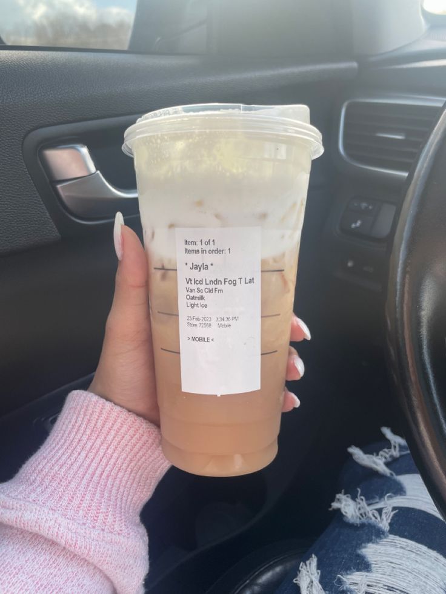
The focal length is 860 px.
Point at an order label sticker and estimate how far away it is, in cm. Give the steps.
Position in the image: (219, 309)
Edges: (218, 227), (220, 394)
Span in pixels = √((220 - 218)² + (394 - 227)²) = 167 px
Real span ≈ 8.7 cm
Distance = focal length · real span / span in pixels = 860 · 8.7 / 167 = 44.8 cm
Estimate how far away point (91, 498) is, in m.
0.517
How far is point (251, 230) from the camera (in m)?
0.441
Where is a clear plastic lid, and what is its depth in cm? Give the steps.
Position in the image: (228, 123)
Edges: (129, 126), (320, 134)
Span in pixels = √((320 - 129)² + (134 - 126)²) = 191 px
Real span ≈ 9.8 cm
Distance = focal length · real span / span in pixels = 860 · 9.8 / 191 = 44.1 cm
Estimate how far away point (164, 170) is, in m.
0.448
